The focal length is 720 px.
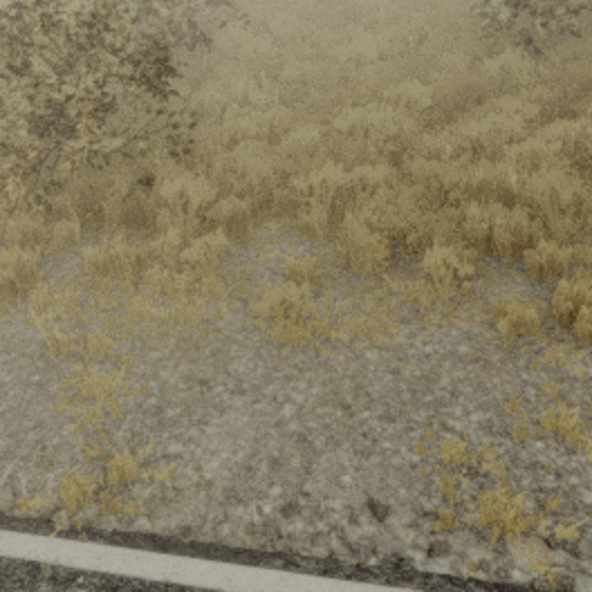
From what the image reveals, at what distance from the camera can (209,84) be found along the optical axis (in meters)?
9.93

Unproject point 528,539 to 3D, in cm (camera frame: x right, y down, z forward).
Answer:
(114, 122, 440)

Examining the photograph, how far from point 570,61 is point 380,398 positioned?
554cm

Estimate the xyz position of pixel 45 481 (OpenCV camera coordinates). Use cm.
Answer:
(-164, 119, 468)

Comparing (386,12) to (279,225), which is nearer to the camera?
(279,225)

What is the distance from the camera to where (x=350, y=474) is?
4.75 m

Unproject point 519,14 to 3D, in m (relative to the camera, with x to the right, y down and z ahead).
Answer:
(2.81, -3.67, 9.63)

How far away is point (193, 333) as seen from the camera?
19.2 feet

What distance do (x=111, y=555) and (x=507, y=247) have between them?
398cm

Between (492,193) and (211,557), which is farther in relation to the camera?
(492,193)

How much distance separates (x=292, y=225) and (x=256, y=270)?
980 mm

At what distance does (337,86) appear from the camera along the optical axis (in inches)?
350

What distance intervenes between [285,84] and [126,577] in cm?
733

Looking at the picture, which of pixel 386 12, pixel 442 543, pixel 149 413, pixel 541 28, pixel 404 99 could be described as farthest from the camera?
pixel 386 12

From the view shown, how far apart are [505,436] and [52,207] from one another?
498 centimetres

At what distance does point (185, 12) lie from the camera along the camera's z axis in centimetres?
1016

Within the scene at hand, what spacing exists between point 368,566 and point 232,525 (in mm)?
763

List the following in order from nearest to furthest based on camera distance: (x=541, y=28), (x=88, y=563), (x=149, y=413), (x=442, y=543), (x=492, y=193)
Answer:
1. (x=88, y=563)
2. (x=442, y=543)
3. (x=149, y=413)
4. (x=492, y=193)
5. (x=541, y=28)

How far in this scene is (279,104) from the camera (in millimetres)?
9806

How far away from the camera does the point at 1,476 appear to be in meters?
4.71

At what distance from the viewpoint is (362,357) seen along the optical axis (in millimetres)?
5561

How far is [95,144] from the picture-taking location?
6.74m

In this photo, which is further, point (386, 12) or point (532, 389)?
point (386, 12)
